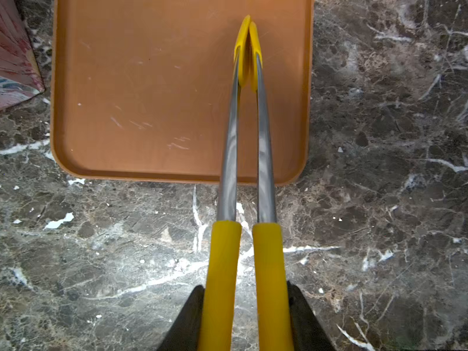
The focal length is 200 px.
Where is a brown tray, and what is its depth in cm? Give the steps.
Location: (143, 55)
Edges: (52, 87), (309, 92)
Apparent span = sqrt((309 - 52)^2 + (92 - 87)^2) = 257 px
Actual span: about 27.7 cm
Distance = focal length * actual span / apparent span = 200 * 27.7 / 257 = 21.6 cm
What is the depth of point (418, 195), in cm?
24.7
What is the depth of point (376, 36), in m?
0.243
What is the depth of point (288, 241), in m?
0.234
